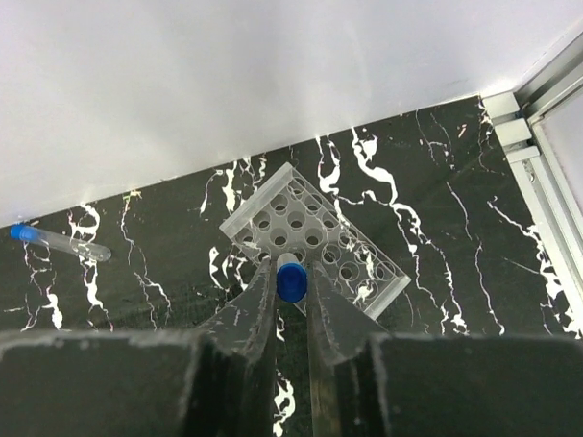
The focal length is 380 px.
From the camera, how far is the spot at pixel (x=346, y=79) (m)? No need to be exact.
0.26 m.
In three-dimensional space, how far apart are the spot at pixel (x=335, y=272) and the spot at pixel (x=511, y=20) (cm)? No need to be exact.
22 cm.
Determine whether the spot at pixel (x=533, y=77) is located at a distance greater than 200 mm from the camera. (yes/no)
Yes.
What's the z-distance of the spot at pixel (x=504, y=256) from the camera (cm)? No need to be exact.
32 cm.
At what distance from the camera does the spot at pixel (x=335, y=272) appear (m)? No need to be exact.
0.31 m.
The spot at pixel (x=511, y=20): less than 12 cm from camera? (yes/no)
No.
